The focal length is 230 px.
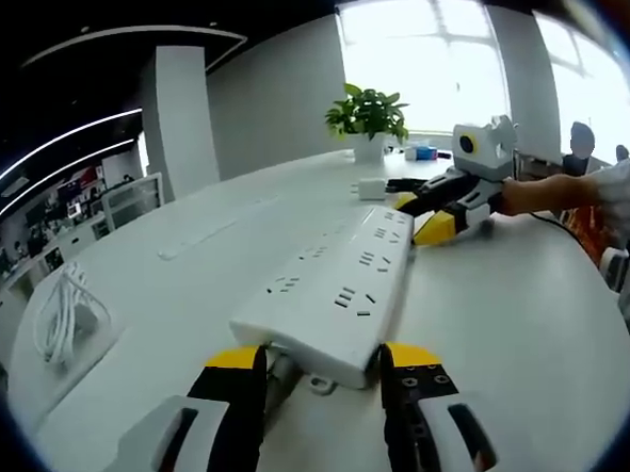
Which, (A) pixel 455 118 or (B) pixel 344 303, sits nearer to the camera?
(B) pixel 344 303

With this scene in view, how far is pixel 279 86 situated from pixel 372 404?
9.899 feet

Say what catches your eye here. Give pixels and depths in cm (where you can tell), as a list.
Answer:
- bench [522, 326]
- strip [336, 294]: 12.2 cm

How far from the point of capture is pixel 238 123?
9.326 feet

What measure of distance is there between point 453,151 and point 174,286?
0.37m

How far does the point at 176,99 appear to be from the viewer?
198.0cm

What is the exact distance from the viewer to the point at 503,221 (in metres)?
0.26

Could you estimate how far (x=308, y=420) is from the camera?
85mm

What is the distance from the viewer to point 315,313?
10.9 cm

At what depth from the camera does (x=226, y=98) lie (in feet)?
9.02

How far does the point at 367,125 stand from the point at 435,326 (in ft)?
2.91

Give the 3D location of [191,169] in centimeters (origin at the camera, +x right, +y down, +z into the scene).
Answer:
(-149.0, -80.7, 235.6)

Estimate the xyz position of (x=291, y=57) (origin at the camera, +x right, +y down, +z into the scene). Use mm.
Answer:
(-295, -2189, 2109)

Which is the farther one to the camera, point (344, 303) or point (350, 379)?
point (344, 303)

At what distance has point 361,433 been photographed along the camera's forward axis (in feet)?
0.25

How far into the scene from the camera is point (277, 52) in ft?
7.03

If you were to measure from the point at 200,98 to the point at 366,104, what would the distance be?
2.54m

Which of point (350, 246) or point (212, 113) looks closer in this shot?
point (350, 246)
